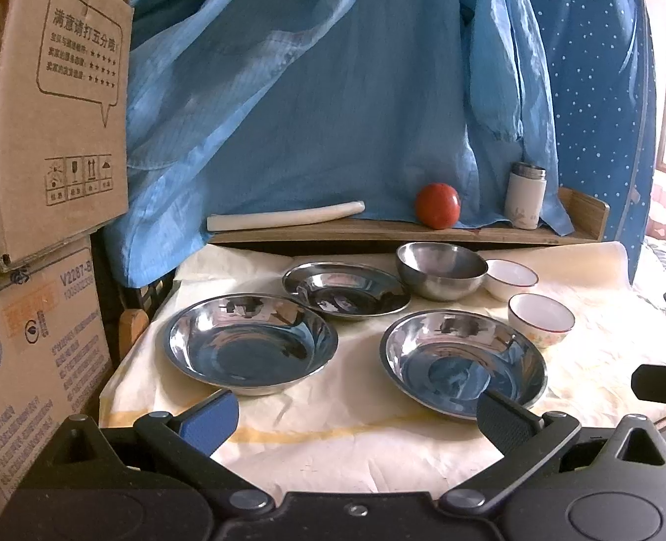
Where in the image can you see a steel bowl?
(441,269)

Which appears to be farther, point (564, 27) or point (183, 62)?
point (564, 27)

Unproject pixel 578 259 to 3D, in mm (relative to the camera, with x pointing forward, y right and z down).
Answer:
(547, 429, -28)

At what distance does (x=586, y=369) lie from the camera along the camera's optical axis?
0.34 m

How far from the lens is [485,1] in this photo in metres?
0.38

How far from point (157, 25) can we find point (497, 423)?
421 millimetres

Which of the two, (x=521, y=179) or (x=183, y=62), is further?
(x=521, y=179)

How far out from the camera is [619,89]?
509mm

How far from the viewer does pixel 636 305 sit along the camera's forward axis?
48.2cm

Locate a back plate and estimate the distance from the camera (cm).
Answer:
(346,290), 48.8 cm

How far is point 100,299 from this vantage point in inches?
12.93

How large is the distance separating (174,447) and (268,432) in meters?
0.21

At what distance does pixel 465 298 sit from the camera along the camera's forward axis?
18.83 inches

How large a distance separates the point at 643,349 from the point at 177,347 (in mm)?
578

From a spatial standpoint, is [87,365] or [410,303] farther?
[410,303]

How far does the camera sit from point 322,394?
1.014ft

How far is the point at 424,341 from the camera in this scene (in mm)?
372

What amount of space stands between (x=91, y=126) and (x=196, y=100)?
0.11 meters

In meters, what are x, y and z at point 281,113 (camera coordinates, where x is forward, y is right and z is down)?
(0.492, -0.076, -0.224)
